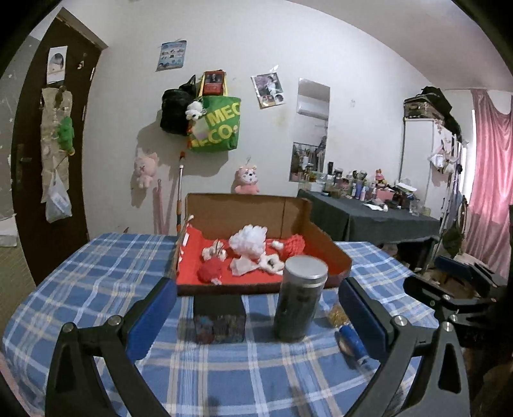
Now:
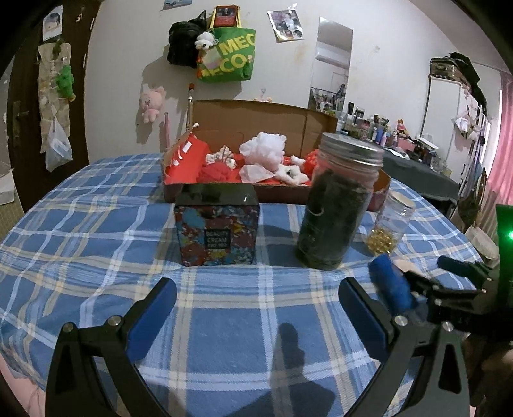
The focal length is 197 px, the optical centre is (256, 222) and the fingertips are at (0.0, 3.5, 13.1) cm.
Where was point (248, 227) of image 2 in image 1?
[239, 324]
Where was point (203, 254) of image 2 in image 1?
[211, 338]
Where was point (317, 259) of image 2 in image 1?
[287, 337]
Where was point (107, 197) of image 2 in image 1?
[126, 285]
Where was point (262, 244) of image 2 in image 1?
[249, 327]
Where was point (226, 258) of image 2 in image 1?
[226, 339]
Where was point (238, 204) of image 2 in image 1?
[233, 313]
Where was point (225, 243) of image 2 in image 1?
[225, 332]
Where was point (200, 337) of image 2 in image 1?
[214, 388]
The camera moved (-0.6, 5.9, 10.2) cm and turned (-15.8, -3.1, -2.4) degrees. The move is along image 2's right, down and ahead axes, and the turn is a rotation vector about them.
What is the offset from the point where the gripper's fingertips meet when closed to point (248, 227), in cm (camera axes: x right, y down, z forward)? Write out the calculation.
Match in image 1: (239, 324)
Lens distortion: too large to triangulate
Depth ~ 16.2 cm
Right of the camera = (x - centre x) * depth / focal length = (248 - 256) * 16.2 / 197 = -0.7 cm
Down from the camera = (y - centre y) * depth / focal length = (227 - 222) * 16.2 / 197 = 0.4 cm
From the fingertips = (right, down, depth) - fingertips = (-0.7, 0.4, 16.2) - (0.0, 3.5, 13.1) = (-0.7, -3.1, 3.1) cm
Between the fingers? no
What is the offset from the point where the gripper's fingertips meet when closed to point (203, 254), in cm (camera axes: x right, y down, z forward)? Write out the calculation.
Match in image 1: (211, 338)
Lens distortion: too large to triangulate
Depth ~ 17.1 cm
Right of the camera ~ -4.8 cm
Down from the camera ~ 2.9 cm
From the fingertips = (right, down, depth) - fingertips = (-4.8, 2.9, 17.1) - (0.0, 3.5, 13.1) = (-4.8, -0.6, 4.0) cm
Between the fingers? no
